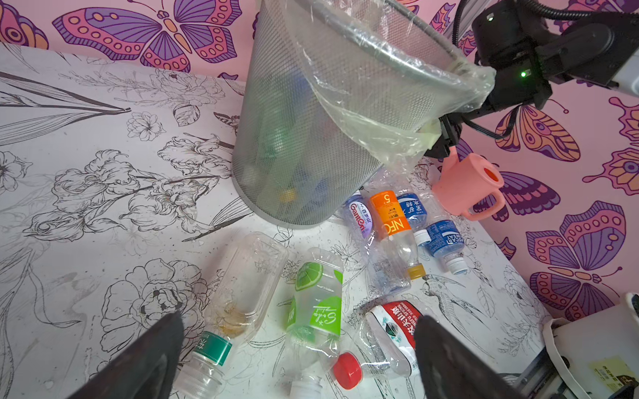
depth of the spot at pixel column 157, row 32
(1) 1.27 meters (2) 0.44 meters (3) 0.75 meters
(2)
which is nearer, the spot at pixel column 325, row 322 or the spot at pixel column 413, row 217
(1) the spot at pixel column 413, row 217 (2) the spot at pixel column 325, row 322
(2)
How much extra depth does the spot at pixel column 109, row 63 have over the spot at pixel column 432, row 59?
(1) 0.03 meters (2) 0.07 meters
(2)
what is distance of the spot at pixel column 388, row 225 to the camera
(1) 0.66 meters (2) 0.46 meters
(2)
How far into the scene is the spot at pixel column 388, row 228, counting from the camera?
(1) 0.46 meters (2) 0.23 meters
(1)
Tell me how far it is between the spot at pixel column 388, row 225 and the spot at pixel column 432, row 59.
(1) 0.25 meters (2) 0.55 meters (3) 2.57 meters (4) 1.19 meters
(1)
Judging from the image, how far is the spot at pixel column 325, row 322 from the spot at pixel column 413, row 217?
(1) 0.28 meters (2) 0.55 meters
(1)
